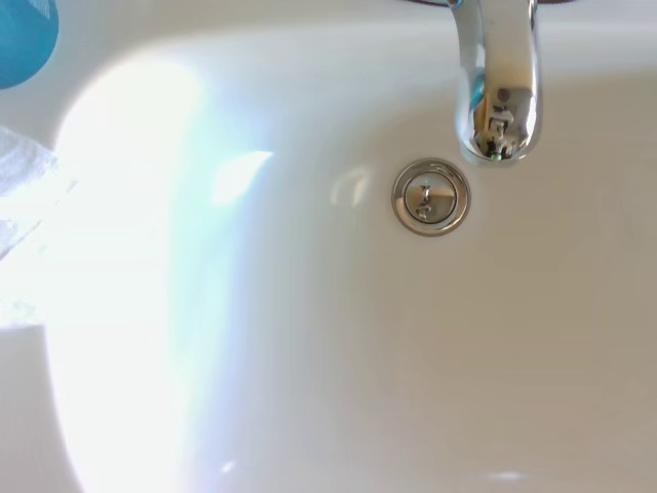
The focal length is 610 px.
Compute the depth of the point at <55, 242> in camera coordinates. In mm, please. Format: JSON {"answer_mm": 303}
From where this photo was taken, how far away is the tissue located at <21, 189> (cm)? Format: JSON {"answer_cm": 29.0}
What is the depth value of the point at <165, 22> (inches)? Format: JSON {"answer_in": 12.0}
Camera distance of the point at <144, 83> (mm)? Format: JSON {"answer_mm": 312}
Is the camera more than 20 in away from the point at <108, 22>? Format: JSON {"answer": false}
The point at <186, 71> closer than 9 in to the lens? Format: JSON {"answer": false}
